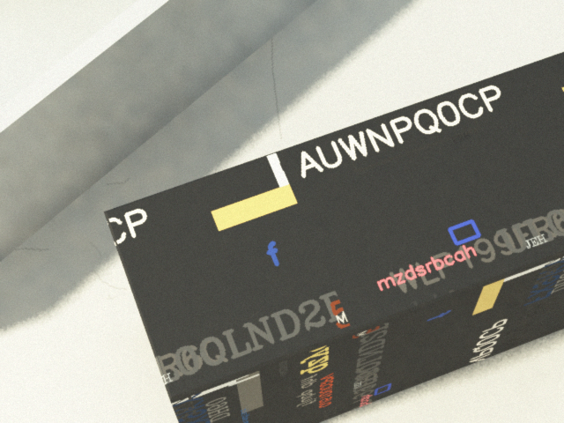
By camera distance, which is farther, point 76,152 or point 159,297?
point 76,152

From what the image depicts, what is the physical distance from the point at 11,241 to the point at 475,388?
184 mm

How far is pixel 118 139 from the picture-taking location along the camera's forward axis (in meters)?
0.449

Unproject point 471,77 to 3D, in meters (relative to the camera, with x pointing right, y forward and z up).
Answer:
(0.078, 0.477, 0.056)

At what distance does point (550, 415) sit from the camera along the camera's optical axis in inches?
16.42

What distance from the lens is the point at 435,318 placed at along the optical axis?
13.95 inches

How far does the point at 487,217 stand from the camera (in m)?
0.349

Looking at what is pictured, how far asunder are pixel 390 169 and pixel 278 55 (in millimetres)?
141

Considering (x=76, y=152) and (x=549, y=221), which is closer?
(x=549, y=221)

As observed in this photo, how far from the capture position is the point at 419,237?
1.137ft

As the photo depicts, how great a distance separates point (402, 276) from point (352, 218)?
2.4 centimetres

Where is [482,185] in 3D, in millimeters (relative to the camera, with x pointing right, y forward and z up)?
(62, 354, 8)

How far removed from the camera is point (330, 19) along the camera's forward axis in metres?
0.490

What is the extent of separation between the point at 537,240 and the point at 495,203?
1.7cm

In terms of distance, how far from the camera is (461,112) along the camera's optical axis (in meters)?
0.364

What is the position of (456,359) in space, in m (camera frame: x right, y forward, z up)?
(0.062, 0.411, -0.053)

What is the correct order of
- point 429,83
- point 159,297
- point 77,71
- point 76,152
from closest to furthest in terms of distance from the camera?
point 159,297
point 77,71
point 76,152
point 429,83

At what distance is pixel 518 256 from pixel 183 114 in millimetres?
178

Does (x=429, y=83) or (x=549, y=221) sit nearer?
(x=549, y=221)

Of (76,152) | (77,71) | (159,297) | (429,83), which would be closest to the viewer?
(159,297)

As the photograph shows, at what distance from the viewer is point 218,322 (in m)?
0.336

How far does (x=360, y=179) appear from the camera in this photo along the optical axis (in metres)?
0.355
